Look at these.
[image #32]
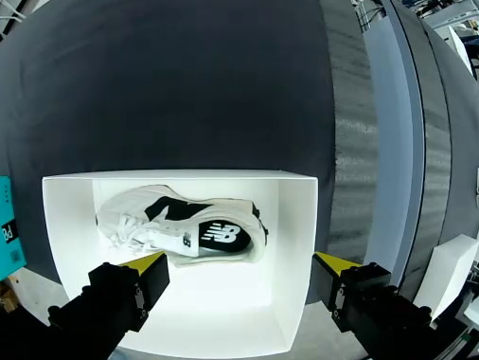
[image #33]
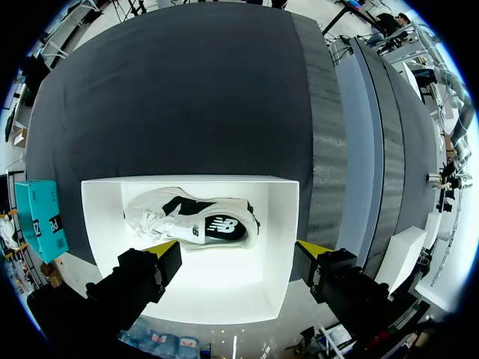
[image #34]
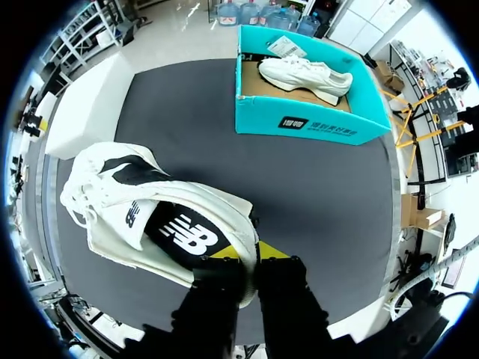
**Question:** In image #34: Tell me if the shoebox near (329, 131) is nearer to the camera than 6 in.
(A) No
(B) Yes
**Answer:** (A) No

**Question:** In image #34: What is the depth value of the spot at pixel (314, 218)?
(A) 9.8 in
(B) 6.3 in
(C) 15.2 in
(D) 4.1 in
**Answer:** (C) 15.2 in

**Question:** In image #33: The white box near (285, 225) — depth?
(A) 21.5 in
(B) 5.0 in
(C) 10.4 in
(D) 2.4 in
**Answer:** (C) 10.4 in

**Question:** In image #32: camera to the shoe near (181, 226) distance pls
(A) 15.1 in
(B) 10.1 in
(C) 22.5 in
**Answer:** (B) 10.1 in

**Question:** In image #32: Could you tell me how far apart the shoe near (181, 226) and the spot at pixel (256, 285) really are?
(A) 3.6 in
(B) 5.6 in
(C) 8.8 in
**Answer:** (C) 8.8 in

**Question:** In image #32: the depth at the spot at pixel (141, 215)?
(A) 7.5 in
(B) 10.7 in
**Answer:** (B) 10.7 in

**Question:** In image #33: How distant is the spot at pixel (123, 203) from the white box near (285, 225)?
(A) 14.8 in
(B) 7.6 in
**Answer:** (A) 14.8 in

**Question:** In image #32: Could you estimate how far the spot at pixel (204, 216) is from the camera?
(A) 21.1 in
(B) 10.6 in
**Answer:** (B) 10.6 in

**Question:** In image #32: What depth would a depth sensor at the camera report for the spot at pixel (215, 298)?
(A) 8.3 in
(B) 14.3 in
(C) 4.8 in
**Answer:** (B) 14.3 in

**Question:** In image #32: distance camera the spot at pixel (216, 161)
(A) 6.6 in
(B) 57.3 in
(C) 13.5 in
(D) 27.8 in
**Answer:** (C) 13.5 in

